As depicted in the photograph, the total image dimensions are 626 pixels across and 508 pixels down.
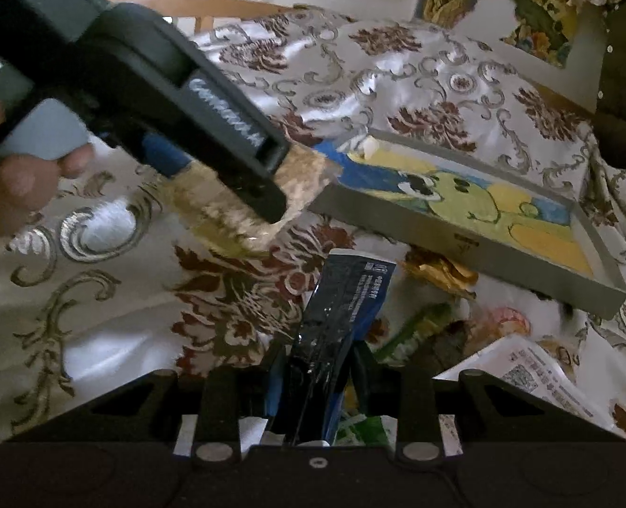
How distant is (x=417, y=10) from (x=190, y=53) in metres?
1.200

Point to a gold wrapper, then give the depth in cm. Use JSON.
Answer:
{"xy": [442, 271], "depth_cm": 27.8}

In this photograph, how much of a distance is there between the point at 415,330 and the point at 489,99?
1.970ft

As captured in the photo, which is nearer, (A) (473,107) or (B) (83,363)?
(B) (83,363)

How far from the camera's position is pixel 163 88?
0.087 metres

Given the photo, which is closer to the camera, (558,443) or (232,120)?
(558,443)

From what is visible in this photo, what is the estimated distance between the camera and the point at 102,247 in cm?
20.7

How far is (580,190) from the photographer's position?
0.480m

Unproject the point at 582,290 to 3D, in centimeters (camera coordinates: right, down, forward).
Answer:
(25.0, 3.2, 25.6)

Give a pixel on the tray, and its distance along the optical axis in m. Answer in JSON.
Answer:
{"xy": [456, 233], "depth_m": 0.283}

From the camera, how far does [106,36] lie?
0.074 meters

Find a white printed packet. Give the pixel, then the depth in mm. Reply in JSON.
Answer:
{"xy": [527, 374], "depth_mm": 179}

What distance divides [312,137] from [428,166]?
0.589ft

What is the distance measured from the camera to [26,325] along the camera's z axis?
138 millimetres

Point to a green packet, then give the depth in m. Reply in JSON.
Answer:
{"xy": [414, 323], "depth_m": 0.241}

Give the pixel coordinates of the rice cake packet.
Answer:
(305, 177)

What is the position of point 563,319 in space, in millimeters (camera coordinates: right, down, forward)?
(233, 59, 264)

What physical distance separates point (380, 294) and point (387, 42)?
2.420ft

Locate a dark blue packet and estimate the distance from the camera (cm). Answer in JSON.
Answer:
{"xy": [343, 299], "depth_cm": 12.8}

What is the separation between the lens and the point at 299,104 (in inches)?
21.35

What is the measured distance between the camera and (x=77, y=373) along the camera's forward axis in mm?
139

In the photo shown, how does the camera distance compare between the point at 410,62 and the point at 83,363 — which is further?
the point at 410,62

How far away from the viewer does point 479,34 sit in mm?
898
